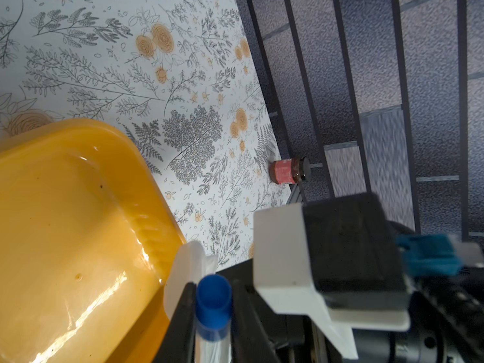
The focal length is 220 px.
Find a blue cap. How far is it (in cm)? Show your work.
Location: (214, 287)
Opposite edges: (196, 301), (231, 303)
Size in pixels = √((231 - 196)² + (303 - 301)²) = 35 px
Actual size ≈ 1.3 cm
Depth = focal length · actual size / size in pixels = 220 · 1.3 / 35 = 8.2 cm
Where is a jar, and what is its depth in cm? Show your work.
Location: (290, 171)
Opposite edges: (269, 174), (310, 168)
Size in pixels = √((310 - 269)² + (174 - 168)²) = 41 px
Actual size ≈ 9.4 cm
Depth = focal length · actual size / size in pixels = 220 · 9.4 / 41 = 50.4 cm
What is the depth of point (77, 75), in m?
0.229
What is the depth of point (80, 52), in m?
0.234
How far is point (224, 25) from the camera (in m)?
0.460
